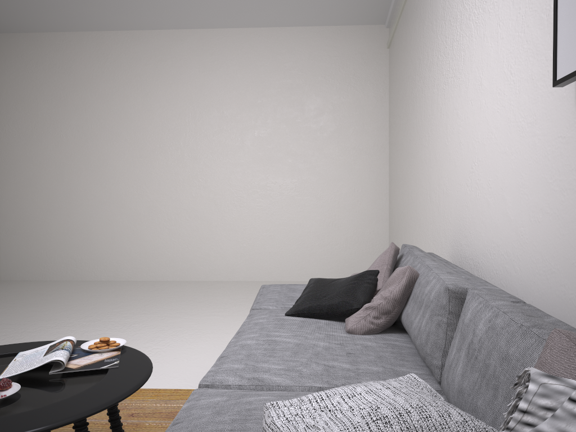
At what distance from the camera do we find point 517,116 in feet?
6.25

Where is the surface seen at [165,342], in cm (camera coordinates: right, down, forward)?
(-104, 92, 364)

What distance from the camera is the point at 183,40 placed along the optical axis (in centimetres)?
634

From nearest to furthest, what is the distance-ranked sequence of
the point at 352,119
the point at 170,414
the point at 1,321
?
1. the point at 170,414
2. the point at 1,321
3. the point at 352,119

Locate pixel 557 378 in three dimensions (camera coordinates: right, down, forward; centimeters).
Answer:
(31, 20, 62)

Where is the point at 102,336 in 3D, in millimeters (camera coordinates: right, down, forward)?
(-1574, 917, 3822)

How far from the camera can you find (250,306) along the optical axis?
4.84 metres

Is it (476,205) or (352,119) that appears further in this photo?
(352,119)

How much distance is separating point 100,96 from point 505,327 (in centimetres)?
637

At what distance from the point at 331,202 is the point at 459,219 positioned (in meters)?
3.59

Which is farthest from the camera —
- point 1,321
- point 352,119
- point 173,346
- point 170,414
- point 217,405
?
point 352,119

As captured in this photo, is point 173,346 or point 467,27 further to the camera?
point 173,346

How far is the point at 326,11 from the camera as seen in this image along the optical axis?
5765mm

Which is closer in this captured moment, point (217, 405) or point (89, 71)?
point (217, 405)

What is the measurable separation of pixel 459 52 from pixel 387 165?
3.52 metres

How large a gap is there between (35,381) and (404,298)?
4.65 ft

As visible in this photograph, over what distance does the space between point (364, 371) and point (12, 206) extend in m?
6.33

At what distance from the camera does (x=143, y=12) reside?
5754mm

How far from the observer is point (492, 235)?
2.21 m

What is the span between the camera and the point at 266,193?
6.35 meters

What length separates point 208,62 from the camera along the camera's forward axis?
6335 millimetres

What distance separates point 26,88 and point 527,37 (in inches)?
257

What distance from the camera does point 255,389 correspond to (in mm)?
1624
